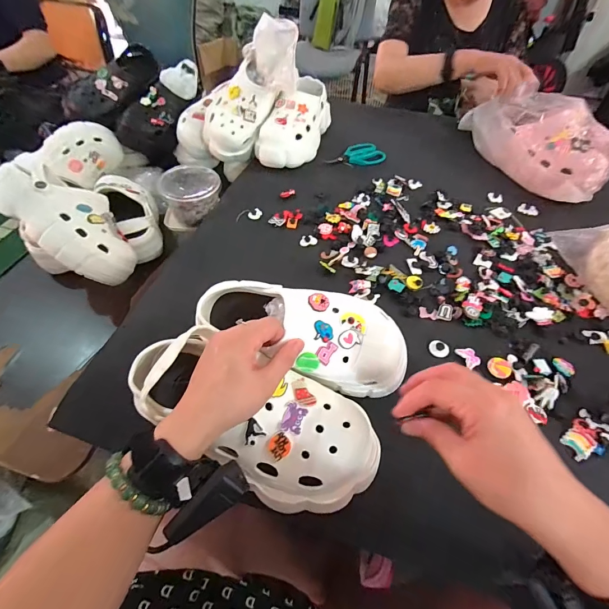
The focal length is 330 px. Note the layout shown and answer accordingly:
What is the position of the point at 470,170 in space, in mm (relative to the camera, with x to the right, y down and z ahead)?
(361, -290, 720)

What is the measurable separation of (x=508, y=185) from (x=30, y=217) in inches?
34.24

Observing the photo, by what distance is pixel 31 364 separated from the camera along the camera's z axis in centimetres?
56.0

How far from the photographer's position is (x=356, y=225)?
57.4cm

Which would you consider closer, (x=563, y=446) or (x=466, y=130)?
(x=563, y=446)

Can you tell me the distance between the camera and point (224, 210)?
638 mm

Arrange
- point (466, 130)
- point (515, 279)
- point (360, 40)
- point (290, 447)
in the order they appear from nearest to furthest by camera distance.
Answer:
point (290, 447) → point (515, 279) → point (466, 130) → point (360, 40)

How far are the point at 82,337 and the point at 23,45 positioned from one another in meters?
1.34

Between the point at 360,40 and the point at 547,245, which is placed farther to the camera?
the point at 360,40

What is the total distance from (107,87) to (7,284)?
1.698ft

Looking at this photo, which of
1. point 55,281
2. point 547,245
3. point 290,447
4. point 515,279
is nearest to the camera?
point 290,447

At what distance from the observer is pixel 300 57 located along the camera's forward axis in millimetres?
2132

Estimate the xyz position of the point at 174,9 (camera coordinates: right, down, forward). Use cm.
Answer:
(-60.0, -136.3, 153.4)

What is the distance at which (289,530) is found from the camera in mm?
694

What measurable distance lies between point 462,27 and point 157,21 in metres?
1.40

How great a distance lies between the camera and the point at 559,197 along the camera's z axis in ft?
2.03

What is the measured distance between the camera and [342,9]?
192.3cm

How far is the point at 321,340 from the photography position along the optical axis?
35.4cm

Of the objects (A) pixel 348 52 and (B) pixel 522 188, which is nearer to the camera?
(B) pixel 522 188

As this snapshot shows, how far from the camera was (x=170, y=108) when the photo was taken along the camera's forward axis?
830 mm

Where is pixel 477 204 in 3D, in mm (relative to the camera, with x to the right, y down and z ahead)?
(344, -198, 660)

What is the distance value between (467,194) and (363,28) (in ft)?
6.33

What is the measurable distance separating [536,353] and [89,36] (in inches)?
113.06
